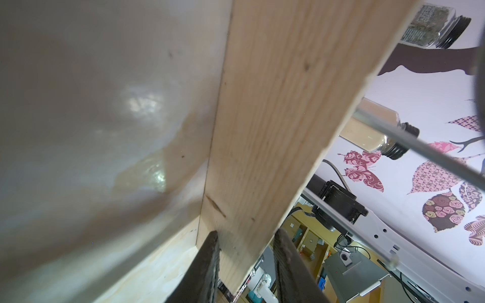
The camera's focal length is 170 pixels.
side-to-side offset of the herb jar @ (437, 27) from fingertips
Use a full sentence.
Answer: I need to move sideways to line up with the herb jar @ (437, 27), and the move is 31.4 centimeters to the right.
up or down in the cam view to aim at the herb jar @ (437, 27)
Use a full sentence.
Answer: In the camera picture, the jaws need to travel toward the herb jar @ (437, 27) by going up.
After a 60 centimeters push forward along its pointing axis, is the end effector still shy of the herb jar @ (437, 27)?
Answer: no
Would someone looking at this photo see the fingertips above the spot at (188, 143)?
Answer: No.
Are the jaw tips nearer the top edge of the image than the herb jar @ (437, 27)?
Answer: No.
